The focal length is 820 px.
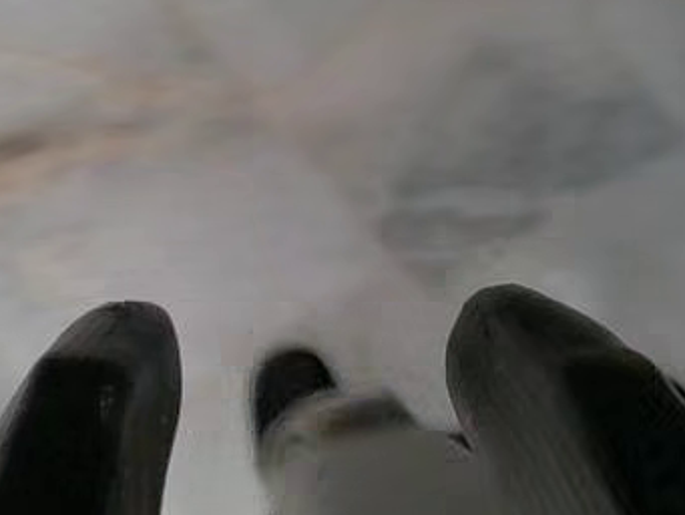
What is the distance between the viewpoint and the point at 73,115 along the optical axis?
2.201 ft

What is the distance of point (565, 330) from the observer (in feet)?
0.29

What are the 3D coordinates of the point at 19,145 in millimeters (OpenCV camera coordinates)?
(-271, -94, 662)

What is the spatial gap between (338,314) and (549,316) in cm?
57.4

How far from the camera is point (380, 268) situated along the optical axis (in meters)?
0.67

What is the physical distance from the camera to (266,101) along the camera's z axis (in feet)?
2.29

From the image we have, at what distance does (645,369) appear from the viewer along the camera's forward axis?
8.0cm

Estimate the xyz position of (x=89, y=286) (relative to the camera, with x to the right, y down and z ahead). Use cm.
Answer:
(-20.6, 2.4, 64.9)

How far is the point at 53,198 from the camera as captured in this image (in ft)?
2.15

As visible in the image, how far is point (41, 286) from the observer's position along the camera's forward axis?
64.6 centimetres

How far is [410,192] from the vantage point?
692mm
